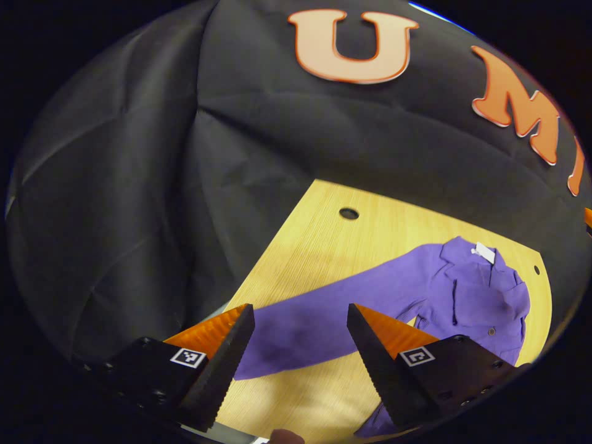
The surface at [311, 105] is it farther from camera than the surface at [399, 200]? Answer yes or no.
no
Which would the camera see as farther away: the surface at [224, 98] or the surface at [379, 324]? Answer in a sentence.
Of the surface at [224, 98] and the surface at [379, 324], the one farther from the camera is the surface at [224, 98].
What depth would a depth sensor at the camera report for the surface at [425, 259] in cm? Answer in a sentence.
Measured from the camera, the surface at [425, 259] is 39.6 centimeters away.
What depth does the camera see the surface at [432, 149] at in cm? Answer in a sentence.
The surface at [432, 149] sits 40.7 centimeters from the camera.
